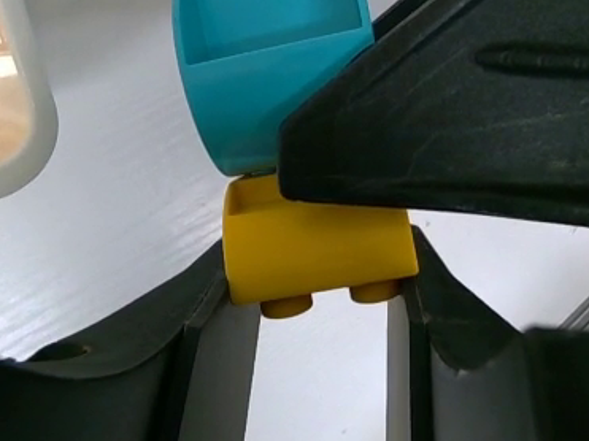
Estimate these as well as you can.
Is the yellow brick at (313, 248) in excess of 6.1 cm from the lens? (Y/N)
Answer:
Y
